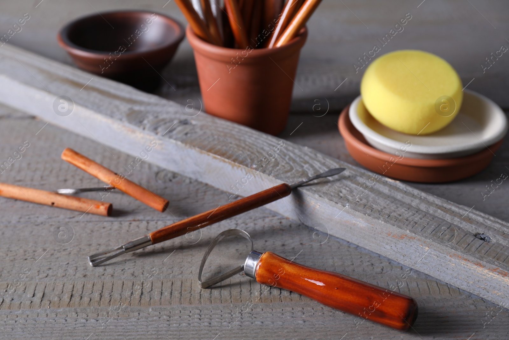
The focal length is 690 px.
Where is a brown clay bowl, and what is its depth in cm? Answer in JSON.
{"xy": [408, 163], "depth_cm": 48.3}
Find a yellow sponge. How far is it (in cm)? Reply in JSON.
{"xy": [412, 91], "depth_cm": 49.3}
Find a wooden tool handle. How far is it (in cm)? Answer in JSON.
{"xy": [339, 291], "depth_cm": 39.7}
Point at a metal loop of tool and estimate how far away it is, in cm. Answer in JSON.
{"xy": [210, 250], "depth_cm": 43.8}
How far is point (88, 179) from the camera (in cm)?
51.1
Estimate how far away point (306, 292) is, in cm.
40.7
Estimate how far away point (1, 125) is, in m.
0.581
